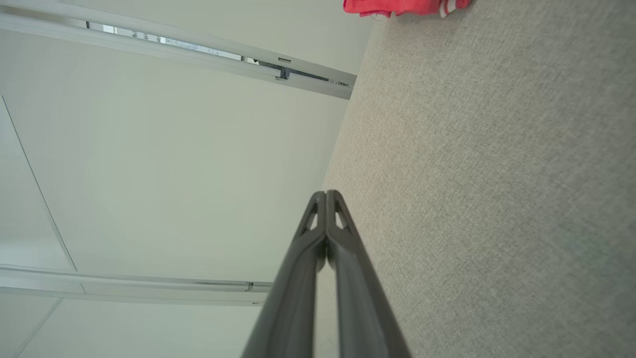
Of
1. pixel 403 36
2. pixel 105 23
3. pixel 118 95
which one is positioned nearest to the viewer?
pixel 403 36

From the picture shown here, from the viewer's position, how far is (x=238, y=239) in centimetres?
103.4

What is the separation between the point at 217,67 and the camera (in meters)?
0.668

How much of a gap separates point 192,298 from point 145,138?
77.1cm

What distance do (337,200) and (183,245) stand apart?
1.104 meters

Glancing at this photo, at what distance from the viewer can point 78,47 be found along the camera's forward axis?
0.593 meters

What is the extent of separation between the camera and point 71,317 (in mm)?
959

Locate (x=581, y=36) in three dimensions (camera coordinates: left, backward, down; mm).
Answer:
(-127, -109, -69)

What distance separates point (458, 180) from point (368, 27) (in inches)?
24.87

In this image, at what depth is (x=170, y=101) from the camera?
699 mm

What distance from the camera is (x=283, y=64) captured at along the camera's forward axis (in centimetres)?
68.6

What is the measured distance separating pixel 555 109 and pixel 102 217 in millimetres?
1196

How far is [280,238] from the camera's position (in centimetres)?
106.2

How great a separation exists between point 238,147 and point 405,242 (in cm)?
70.0

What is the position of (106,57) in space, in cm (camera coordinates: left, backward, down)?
(55.1, -61.6, -31.6)

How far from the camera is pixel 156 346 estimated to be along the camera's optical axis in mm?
918

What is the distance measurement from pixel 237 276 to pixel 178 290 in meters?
0.265

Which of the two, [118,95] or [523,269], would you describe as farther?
[118,95]

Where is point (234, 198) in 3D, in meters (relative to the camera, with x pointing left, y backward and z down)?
(0.309, -0.914, 0.074)

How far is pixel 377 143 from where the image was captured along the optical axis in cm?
28.4

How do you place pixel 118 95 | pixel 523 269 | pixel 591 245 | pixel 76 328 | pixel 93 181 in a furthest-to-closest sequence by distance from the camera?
pixel 76 328 > pixel 93 181 > pixel 118 95 > pixel 523 269 > pixel 591 245

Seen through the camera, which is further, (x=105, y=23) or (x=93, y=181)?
(x=93, y=181)

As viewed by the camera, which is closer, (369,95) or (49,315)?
(369,95)
